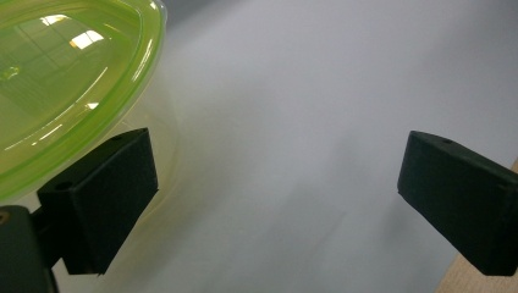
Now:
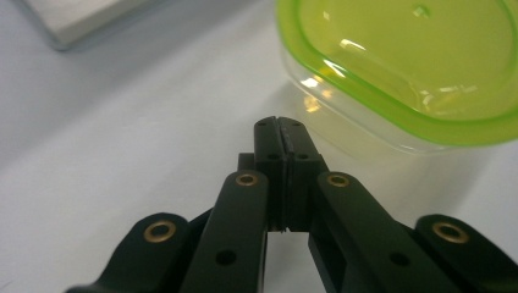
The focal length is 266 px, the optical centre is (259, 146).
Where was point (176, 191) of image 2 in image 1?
hidden
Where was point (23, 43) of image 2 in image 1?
out of view
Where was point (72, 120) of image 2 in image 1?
out of view
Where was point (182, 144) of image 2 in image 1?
hidden
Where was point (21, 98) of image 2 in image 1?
out of view
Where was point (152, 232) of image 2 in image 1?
on the gripper
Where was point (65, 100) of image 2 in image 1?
out of view
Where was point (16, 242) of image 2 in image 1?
out of view
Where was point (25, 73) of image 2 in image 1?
out of view
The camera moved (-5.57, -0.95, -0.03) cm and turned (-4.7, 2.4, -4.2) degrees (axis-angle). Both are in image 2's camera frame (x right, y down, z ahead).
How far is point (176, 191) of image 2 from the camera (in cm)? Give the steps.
Match in image 1: hidden, so can't triangulate
Depth ≈ 12.6 cm
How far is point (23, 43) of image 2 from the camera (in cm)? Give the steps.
Match in image 1: out of view, so can't triangulate
Depth ≈ 15.8 cm
